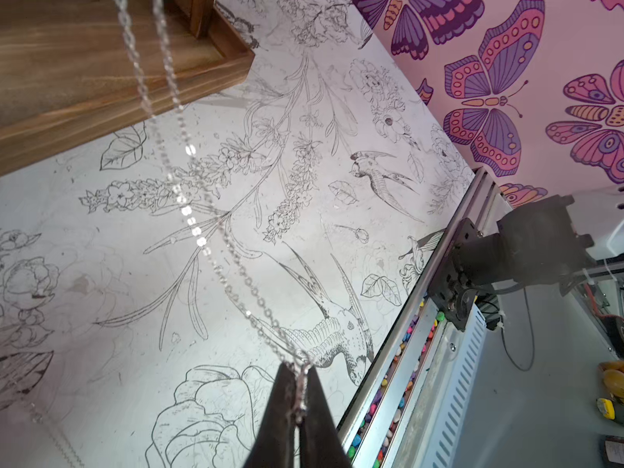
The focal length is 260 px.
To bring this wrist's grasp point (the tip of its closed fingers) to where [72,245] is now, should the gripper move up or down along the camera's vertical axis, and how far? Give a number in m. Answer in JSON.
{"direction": "up", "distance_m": 0.041}

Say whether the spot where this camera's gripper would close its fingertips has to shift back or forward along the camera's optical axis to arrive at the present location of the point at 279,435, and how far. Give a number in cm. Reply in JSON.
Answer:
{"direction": "back", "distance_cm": 3.4}

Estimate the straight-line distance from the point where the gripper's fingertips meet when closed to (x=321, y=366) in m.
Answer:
0.179

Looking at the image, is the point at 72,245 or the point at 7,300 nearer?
the point at 7,300

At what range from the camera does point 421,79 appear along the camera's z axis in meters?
0.609

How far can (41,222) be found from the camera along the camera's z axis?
18.0 cm

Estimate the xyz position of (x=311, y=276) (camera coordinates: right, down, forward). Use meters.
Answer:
(-0.001, 0.043, 0.287)

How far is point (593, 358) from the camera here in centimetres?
56.5

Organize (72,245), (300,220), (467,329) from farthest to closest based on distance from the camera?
(467,329)
(300,220)
(72,245)

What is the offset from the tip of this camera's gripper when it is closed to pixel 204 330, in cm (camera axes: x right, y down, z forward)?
(-8.5, 2.6, 11.9)

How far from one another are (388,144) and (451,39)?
291 mm

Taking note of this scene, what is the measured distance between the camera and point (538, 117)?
1.732ft

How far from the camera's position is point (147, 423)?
17.8cm

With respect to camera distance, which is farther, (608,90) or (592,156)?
(592,156)

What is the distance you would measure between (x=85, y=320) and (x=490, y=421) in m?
0.453

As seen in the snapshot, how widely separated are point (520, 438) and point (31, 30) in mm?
688

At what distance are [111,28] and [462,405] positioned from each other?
0.557 m

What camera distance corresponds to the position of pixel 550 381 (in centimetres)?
45.3

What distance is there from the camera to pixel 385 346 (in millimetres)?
314

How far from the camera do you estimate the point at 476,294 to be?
1.388 feet

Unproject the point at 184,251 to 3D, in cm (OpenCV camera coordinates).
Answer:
(-11.3, 1.4, 22.6)

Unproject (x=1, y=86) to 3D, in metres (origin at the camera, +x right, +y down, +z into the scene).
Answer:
(-0.242, -0.108, 0.190)

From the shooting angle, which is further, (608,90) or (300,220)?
(608,90)

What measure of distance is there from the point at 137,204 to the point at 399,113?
47.7 centimetres

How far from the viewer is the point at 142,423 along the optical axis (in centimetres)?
17.7

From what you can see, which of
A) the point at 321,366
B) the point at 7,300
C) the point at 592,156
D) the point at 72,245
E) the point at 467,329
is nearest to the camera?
the point at 7,300

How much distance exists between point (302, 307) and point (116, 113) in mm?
238
